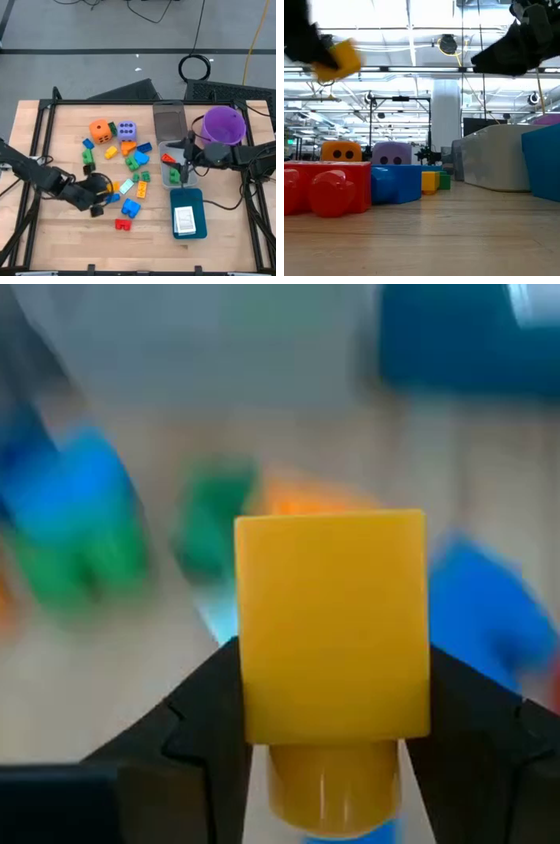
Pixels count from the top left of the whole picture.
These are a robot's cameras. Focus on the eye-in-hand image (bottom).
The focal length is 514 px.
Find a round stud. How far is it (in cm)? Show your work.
Location: (334, 789)
Edge pixels: (269, 793), (398, 787)
Span in pixels = √((398 - 269)² + (793 - 787)²) = 129 px
Real span ≈ 2.3 cm
Depth = focal length × real span / span in pixels = 514 × 2.3 / 129 = 9.2 cm
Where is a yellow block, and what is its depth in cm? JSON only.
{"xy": [334, 631], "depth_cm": 8.1}
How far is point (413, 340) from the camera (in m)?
0.277
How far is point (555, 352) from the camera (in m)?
0.267
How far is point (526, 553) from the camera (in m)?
0.271
